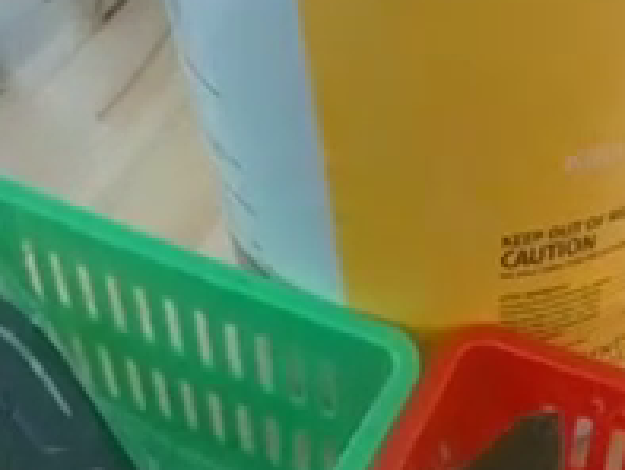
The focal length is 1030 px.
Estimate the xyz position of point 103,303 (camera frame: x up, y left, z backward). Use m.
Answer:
(-0.014, 0.042, -0.232)

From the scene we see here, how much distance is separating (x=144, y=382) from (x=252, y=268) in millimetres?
42

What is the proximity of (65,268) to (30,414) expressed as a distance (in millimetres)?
35

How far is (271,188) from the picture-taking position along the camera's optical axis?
0.185 meters

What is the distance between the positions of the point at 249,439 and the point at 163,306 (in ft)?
0.118

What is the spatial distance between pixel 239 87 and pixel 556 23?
5.3 cm

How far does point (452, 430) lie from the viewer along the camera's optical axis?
19.2 cm

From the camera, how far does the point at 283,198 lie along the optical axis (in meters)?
0.184

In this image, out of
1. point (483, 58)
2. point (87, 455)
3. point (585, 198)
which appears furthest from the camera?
point (87, 455)

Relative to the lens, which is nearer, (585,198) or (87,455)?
(585,198)

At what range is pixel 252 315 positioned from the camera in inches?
8.21

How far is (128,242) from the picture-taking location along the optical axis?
0.218m

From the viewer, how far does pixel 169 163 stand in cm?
31.6

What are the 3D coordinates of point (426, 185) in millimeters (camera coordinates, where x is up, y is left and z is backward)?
(8, -18, -166)

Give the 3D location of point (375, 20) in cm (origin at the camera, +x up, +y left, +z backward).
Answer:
(2.9, -0.9, -14.2)

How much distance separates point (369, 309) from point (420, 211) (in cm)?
3.2

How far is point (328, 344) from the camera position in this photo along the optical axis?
20.0 centimetres

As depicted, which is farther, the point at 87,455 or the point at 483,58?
the point at 87,455

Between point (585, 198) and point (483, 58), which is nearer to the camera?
point (483, 58)

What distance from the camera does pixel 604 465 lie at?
192 mm

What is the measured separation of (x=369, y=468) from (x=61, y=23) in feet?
0.764

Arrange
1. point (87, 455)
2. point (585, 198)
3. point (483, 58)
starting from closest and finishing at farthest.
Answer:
1. point (483, 58)
2. point (585, 198)
3. point (87, 455)

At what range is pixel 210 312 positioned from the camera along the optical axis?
0.215m
